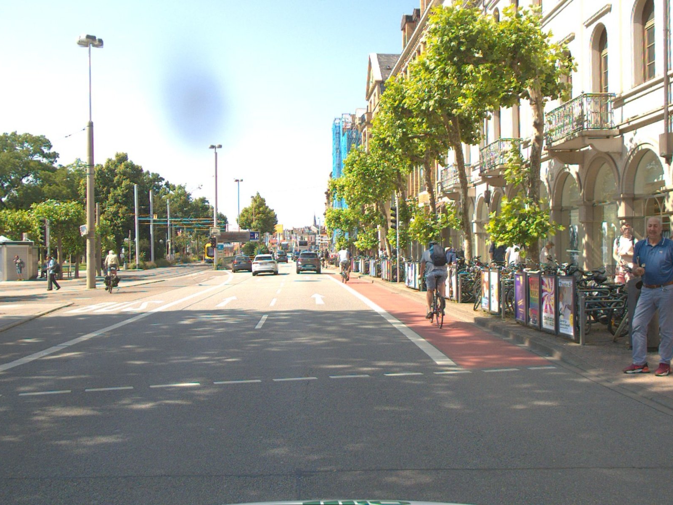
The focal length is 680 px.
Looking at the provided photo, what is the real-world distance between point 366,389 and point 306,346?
11.0 feet

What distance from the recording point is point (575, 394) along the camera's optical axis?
7294 mm

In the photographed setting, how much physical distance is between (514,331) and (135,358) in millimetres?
6569

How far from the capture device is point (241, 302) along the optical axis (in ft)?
68.9

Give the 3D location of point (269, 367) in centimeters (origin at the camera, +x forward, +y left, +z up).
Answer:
(880, 87, -142)

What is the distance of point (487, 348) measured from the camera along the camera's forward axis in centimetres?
1067

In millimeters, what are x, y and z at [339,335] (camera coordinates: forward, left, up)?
(12218, -49, -1413)

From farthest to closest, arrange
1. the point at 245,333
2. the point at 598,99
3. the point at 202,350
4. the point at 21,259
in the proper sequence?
the point at 21,259 > the point at 598,99 > the point at 245,333 > the point at 202,350

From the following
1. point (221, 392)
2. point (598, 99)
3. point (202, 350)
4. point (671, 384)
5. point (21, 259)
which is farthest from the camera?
point (21, 259)

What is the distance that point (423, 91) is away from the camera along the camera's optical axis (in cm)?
1810

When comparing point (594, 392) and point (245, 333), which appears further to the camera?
point (245, 333)

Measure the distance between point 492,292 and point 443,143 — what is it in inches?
492

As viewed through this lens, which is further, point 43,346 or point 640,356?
point 43,346

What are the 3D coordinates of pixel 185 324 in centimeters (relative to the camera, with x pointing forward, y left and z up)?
(1464, 327, -149)

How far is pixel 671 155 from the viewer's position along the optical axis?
16.4 meters

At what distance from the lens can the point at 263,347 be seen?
420 inches

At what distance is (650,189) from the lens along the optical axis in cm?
2027

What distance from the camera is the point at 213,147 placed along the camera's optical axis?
72.9 metres

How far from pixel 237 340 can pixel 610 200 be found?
16.0 metres

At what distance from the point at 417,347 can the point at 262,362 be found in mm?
2770

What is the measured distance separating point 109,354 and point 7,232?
4968 centimetres

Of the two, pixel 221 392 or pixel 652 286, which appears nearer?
pixel 221 392

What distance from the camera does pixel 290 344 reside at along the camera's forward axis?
11.0 meters
